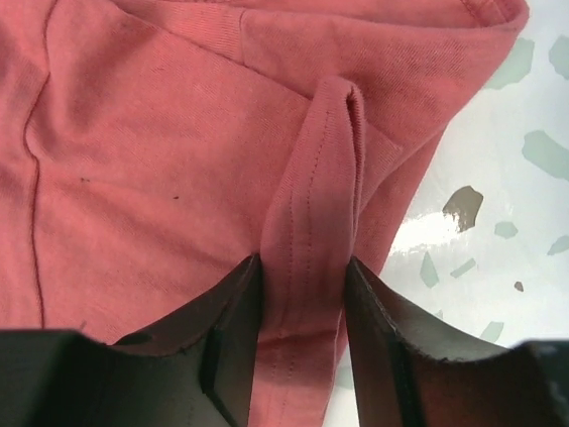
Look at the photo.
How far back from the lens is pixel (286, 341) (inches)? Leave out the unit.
6.1

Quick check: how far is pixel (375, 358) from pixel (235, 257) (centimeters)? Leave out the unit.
8.3

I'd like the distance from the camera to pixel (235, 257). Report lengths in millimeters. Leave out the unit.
155

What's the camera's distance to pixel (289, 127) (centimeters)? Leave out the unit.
14.1

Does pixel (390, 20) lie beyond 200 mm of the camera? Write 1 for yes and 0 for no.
0

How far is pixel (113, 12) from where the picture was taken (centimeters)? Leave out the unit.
13.3

